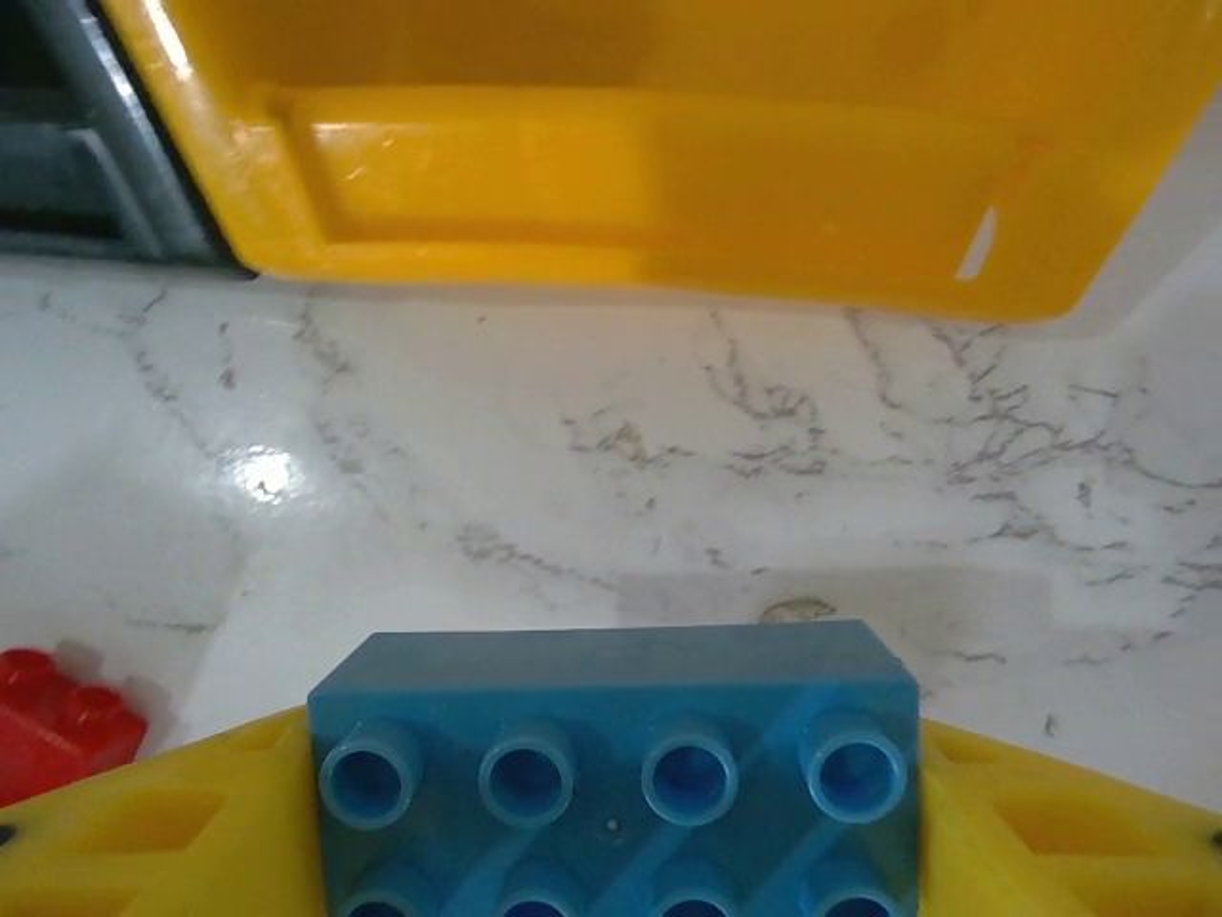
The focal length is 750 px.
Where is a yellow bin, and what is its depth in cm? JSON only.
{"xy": [669, 172], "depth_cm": 9.9}
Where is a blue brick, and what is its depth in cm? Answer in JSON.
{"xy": [611, 765], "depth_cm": 7.8}
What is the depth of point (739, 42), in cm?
13.0
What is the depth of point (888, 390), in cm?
13.3
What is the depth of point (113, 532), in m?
0.15
